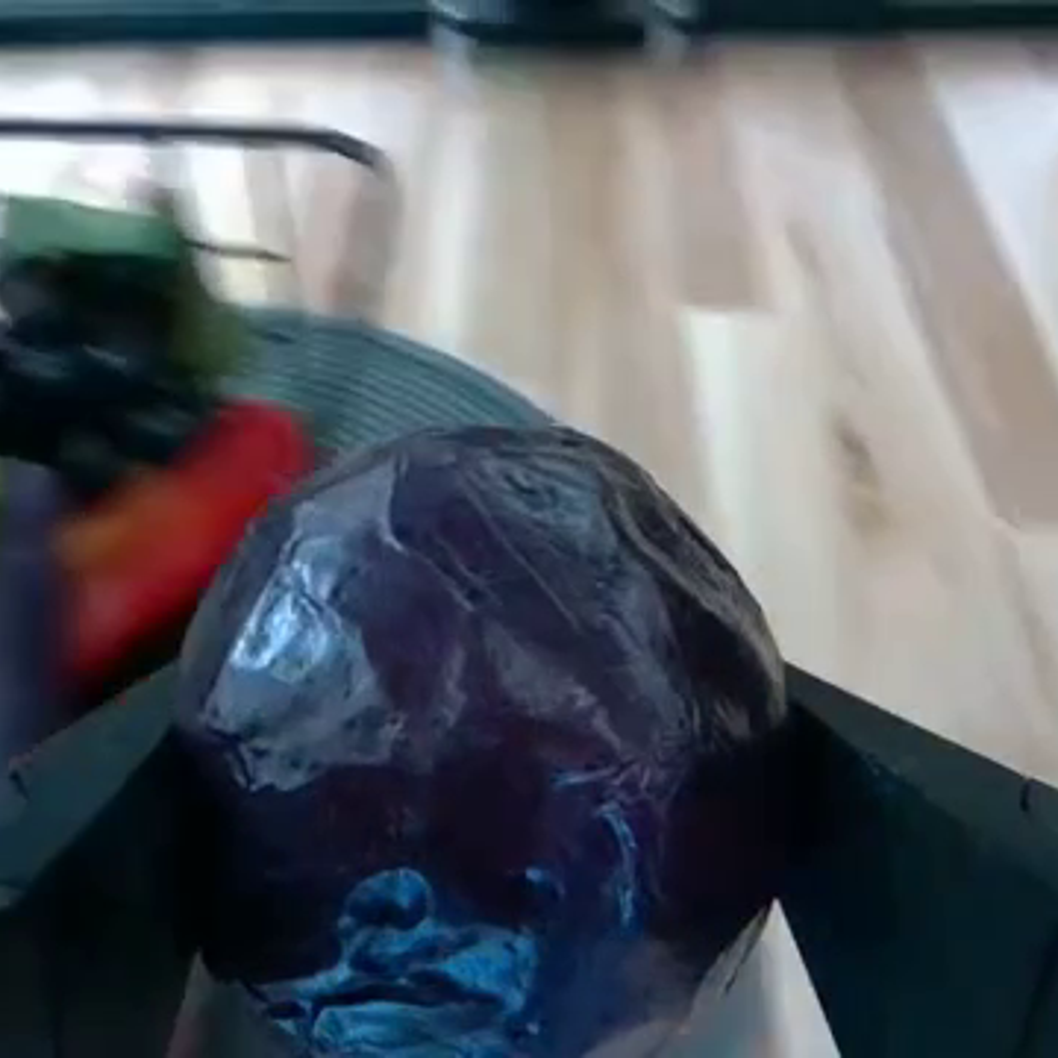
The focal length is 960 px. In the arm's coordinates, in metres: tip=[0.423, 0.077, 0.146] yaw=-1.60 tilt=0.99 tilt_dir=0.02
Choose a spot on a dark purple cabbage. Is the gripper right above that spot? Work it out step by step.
Dark purple cabbage: at (480, 733)
Going straight down, the gripper lands at: (503, 703)
Gap right in the image ≈ -0.002 m
Gap up in the image ≈ -0.018 m
Image right, in the arm's axes = (cos(yaw), sin(yaw)) = (cos(-1.60), sin(-1.60)) = (-0.029, -1.000)
Image up, in the arm's axes = (-sin(yaw), cos(yaw)) = (1.000, -0.029)
Move = gap right · image right + gap up · image up = -0.002 · (-0.029, -1.000) + (-0.018) · (1.000, -0.029) = (-0.018, 0.003) m
Goal = tip + move = (0.423, 0.077) + (-0.018, 0.003) = (0.405, 0.080) m
Distance to move = √((-0.018)² + 0.003²) = 0.018 m
Lined up (within 0.02 m)? 0.018 < 0.02, so yes
